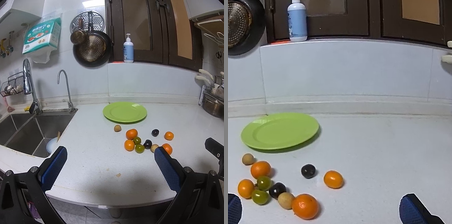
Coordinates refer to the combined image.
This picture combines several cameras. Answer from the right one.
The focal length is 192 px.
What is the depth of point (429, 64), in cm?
55.0
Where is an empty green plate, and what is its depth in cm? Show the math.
Pixel: (280, 131)
Opposite edges: (240, 138), (319, 124)
Apparent size = √((319 − 240)² + (138 − 124)²) = 80 px
True size ≈ 21.9 cm
Depth = focal length × true size / apparent size = 192 × 21.9 / 80 = 52.6 cm
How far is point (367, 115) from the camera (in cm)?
62.6
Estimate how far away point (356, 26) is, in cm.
57.2
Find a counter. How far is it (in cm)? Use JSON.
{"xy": [380, 166], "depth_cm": 38.9}
